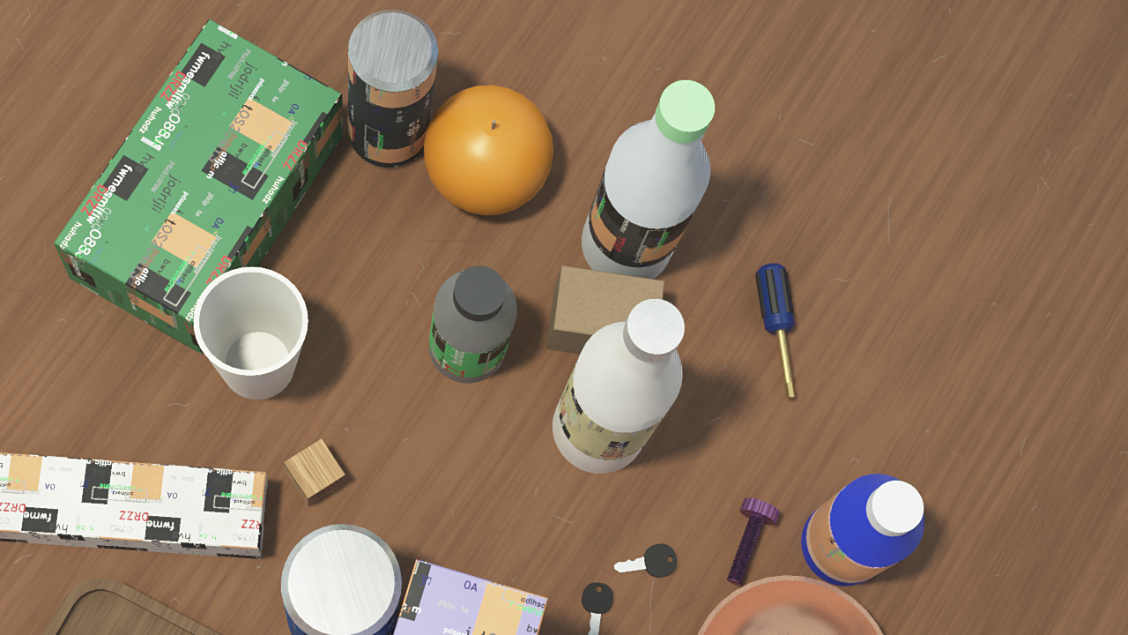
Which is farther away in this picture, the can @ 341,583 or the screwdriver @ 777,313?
The more distant is the screwdriver.

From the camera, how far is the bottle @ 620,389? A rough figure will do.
It's about 1047 millimeters away.

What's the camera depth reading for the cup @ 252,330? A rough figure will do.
That's 1196 millimeters.

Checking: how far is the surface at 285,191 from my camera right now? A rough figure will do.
Roughly 1176 millimeters from the viewpoint.

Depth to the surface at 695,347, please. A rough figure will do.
It's roughly 1234 millimeters from the lens.

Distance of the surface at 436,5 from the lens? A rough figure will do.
Depth: 1282 millimeters.

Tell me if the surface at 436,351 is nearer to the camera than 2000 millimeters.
yes

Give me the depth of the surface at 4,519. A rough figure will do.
It's roughly 1116 millimeters from the lens.

